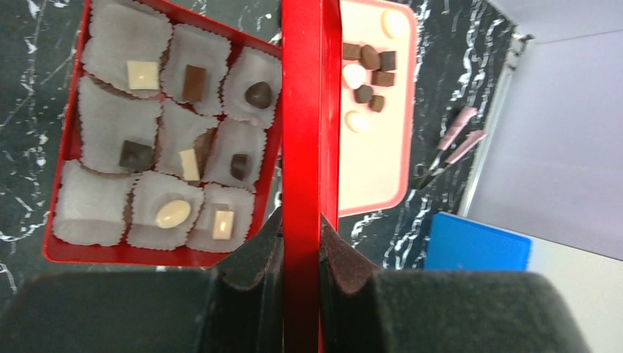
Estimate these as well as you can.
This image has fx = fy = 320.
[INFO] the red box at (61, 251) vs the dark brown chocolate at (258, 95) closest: The red box.
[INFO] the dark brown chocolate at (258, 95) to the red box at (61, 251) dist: 250 mm.
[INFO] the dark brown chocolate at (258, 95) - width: 32 mm.
